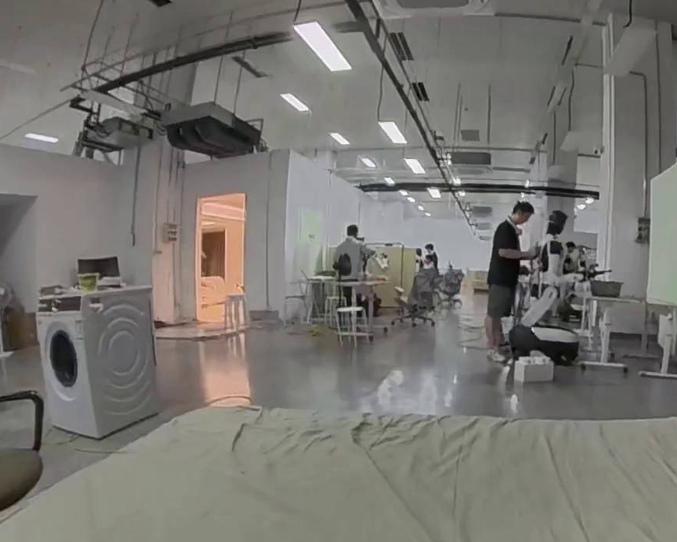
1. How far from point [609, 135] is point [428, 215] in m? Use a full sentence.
From point [428, 215] to point [609, 135] it is 3.37 m.
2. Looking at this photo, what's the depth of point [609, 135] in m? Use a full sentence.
In camera coordinates, point [609, 135] has a depth of 5.44 m.
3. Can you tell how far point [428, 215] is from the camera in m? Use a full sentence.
Along the camera's viewing axis, point [428, 215] is 7.76 m out.
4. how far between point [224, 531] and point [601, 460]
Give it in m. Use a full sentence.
Taking depth into account, point [224, 531] and point [601, 460] are 0.82 m apart.
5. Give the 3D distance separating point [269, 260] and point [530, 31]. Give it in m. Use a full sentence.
The vector from point [269, 260] to point [530, 31] has a length of 5.73 m.
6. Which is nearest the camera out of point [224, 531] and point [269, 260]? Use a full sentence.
Of point [224, 531] and point [269, 260], the shallower in depth is point [224, 531].
